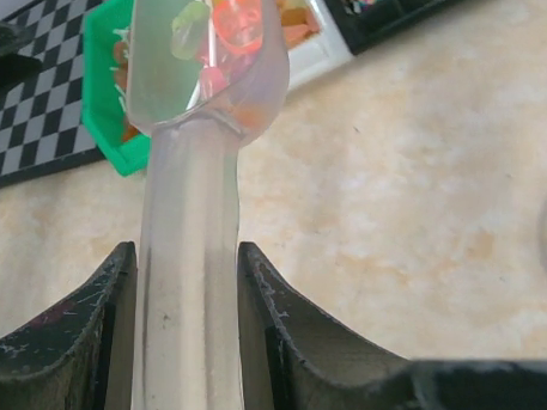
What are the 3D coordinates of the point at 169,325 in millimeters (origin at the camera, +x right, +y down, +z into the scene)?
(-27, 30, 130)

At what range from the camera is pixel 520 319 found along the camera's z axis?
315 millimetres

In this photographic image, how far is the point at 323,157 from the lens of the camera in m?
0.417

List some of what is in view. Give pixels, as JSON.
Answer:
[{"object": "clear plastic scoop", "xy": [194, 148]}]

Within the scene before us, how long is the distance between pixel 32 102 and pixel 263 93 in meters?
0.581

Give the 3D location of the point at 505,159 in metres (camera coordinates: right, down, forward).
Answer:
(0.146, -0.030, 0.349)

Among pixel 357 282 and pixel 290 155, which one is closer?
pixel 357 282

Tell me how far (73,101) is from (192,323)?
1.750 ft

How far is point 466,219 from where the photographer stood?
0.348 metres

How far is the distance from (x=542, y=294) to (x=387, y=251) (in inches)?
3.65

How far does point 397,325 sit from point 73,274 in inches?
13.25

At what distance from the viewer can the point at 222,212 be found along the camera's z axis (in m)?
0.147

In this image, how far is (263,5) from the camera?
16.8 cm

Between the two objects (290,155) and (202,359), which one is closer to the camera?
(202,359)

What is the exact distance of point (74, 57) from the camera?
2.048 ft

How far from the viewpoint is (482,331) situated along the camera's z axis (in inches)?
12.71

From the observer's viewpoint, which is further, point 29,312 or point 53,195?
point 53,195

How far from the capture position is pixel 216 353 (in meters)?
0.131
